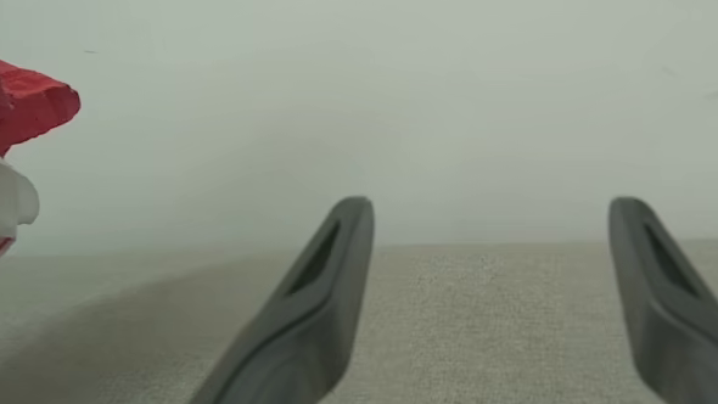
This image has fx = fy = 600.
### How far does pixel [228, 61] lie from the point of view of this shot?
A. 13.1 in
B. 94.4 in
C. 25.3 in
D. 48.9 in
C

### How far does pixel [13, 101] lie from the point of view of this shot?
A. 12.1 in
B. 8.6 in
A

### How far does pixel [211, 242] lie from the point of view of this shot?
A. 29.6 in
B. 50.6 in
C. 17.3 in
A

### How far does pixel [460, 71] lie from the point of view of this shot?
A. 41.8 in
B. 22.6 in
B

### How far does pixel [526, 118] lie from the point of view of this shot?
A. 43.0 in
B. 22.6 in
B

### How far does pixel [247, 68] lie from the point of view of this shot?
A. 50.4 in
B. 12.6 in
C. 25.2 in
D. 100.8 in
C

